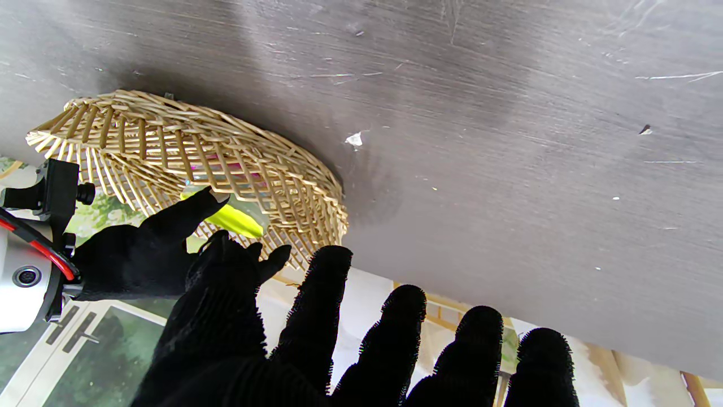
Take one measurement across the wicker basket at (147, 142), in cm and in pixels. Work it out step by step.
Physical size ~ 25.2 cm
Opposite edges: (53, 118), (346, 220)
Apparent size = sqrt((346 - 53)**2 + (220 - 118)**2) = 310 px
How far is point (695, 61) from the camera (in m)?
0.119
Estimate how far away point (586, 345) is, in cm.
50.7
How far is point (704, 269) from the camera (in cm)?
23.9
